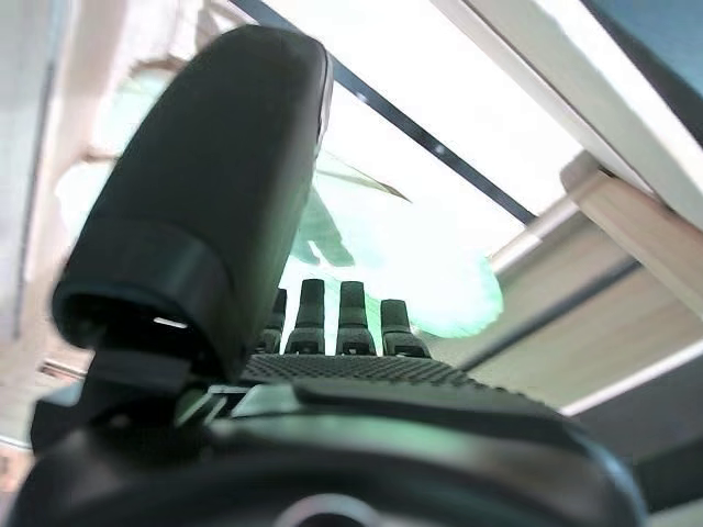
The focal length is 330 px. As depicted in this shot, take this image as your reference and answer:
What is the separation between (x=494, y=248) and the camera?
31.5 cm

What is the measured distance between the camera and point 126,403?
0.05 m

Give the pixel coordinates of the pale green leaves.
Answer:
(439, 264)

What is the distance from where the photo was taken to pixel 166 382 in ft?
0.17
